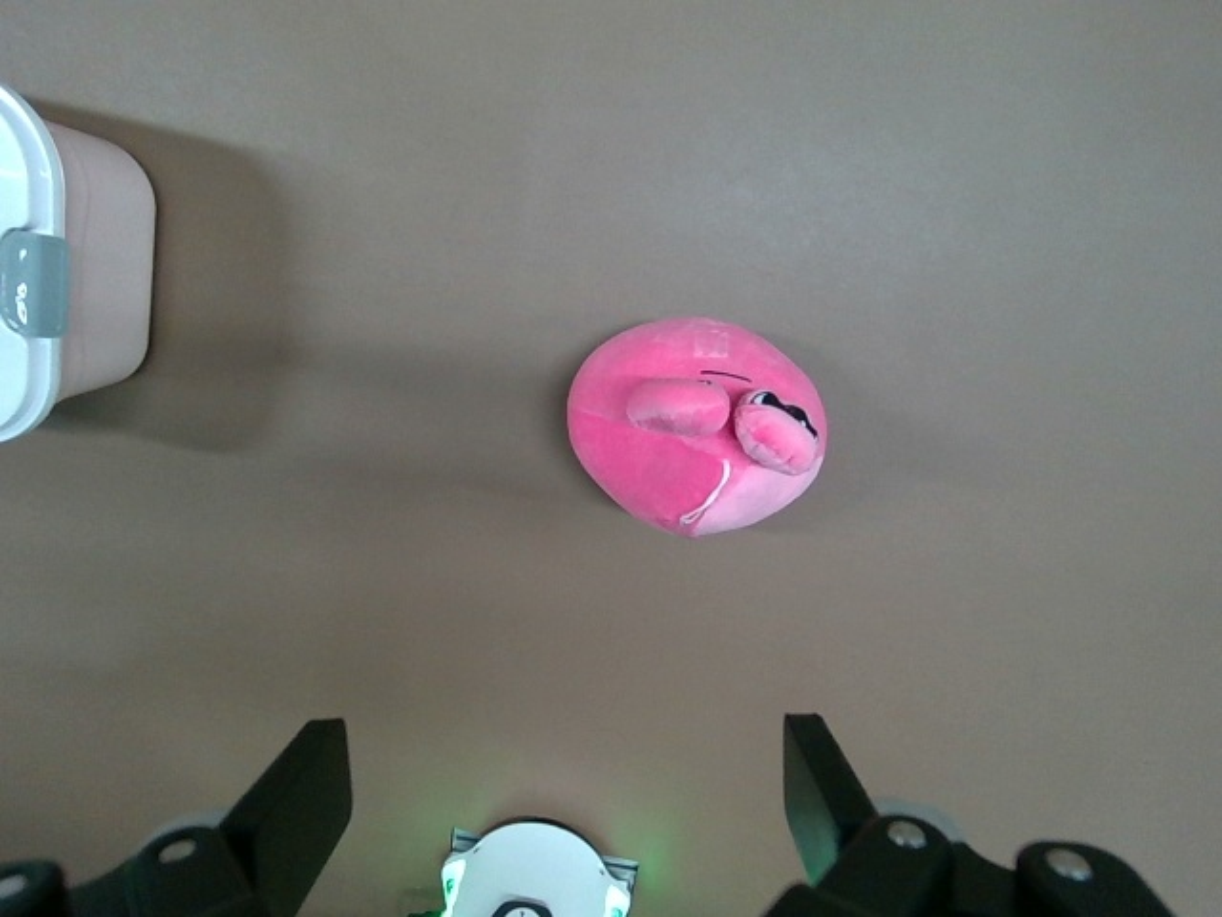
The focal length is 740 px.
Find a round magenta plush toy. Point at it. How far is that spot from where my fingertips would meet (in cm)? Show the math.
Where the fingertips would meet: at (567, 731), depth: about 16.4 cm
Round magenta plush toy: at (697, 425), depth: about 42.5 cm
Ahead = object depth - fingertip depth = 42.5 - 16.4 = 26.1 cm
Right of the fingertips: about 5.8 cm
Down from the fingertips: about -8.1 cm
Distance = sqrt(ahead^2 + right^2 + down^2) = sqrt(26.1^2 + 5.8^2 + (-8.1)^2) = 27.9 cm
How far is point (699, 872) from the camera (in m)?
0.718
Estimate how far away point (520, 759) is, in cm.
70.0
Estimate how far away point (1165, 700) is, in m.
0.638
